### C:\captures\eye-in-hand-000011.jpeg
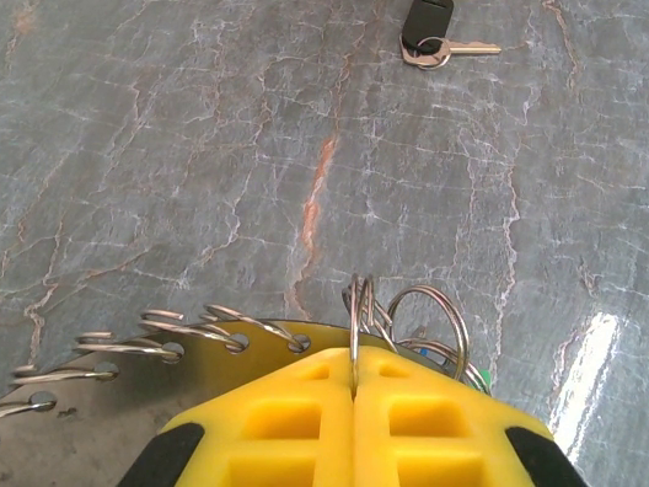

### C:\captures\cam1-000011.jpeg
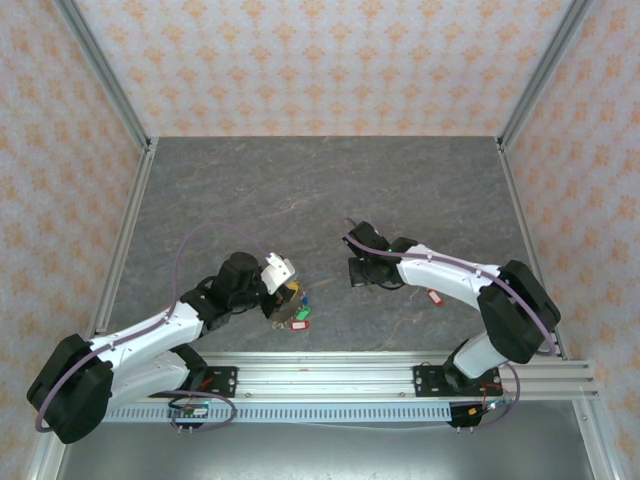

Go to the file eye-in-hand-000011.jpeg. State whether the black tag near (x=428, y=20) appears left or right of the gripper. right
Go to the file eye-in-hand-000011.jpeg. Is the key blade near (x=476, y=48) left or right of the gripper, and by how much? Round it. 6 cm to the right
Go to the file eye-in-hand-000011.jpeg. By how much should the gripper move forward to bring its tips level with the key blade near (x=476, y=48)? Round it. 19 cm
